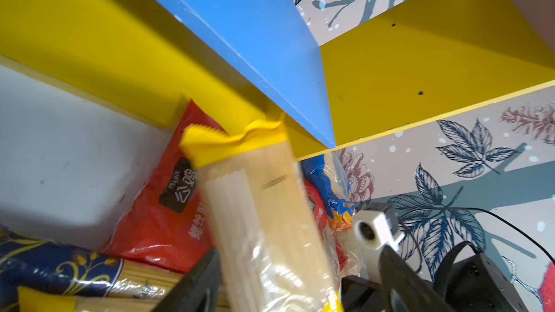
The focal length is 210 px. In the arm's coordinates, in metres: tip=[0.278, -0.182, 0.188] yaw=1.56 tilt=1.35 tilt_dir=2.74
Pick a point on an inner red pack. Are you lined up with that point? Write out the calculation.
Inner red pack: at (162, 231)
Where the gripper would land if it went straight down: (126, 278)
Offset right in the image ≈ 0.015 m
Offset up in the image ≈ 0.033 m
Image right, in the arm's axes = (cos(yaw), sin(yaw)) = (cos(1.56), sin(1.56)) = (0.011, 1.000)
Image up, in the arm's axes = (-sin(yaw), cos(yaw)) = (-1.000, 0.011)
Move = offset right · image right + offset up · image up = 0.015 · (0.011, 1.000) + 0.033 · (-1.000, 0.011) = (-0.033, 0.015) m
New position = tip + move = (0.278, -0.182) + (-0.033, 0.015) = (0.245, -0.167) m
Length of the move = √((-0.033)² + 0.015²) = 0.036 m
Lined up (within 0.02 m)? 0.036 ≥ 0.02, so no
